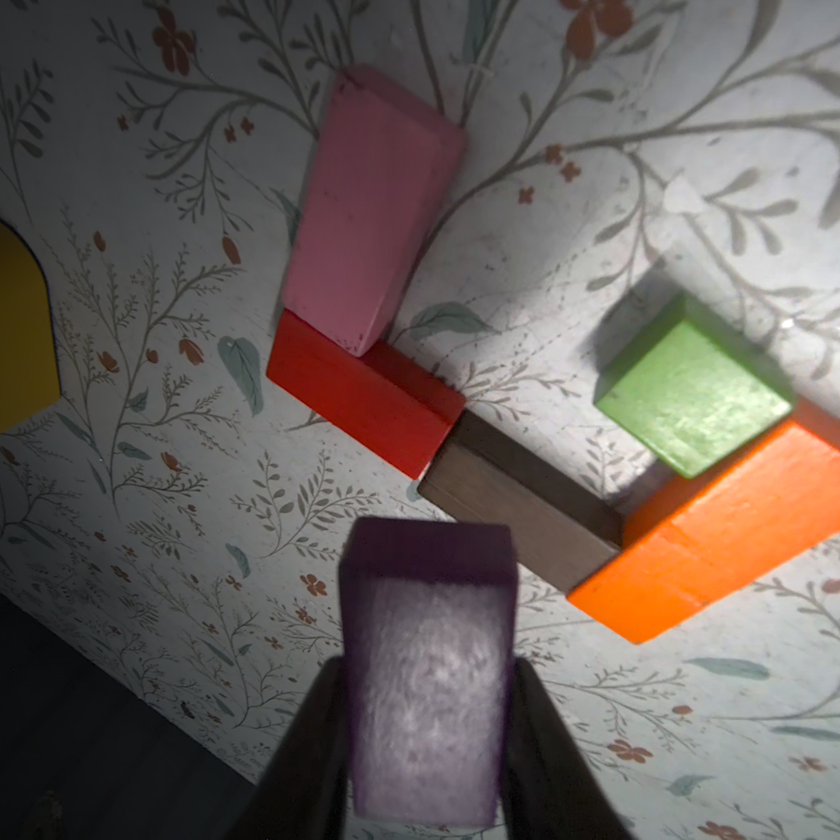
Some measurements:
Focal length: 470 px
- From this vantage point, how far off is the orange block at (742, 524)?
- Around 123 mm.
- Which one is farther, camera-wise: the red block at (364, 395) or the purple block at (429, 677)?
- The red block lies farther out.
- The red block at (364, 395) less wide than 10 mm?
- Nope.
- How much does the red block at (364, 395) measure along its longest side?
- About 60 mm.
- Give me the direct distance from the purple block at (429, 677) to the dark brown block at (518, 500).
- Close to 76 mm.
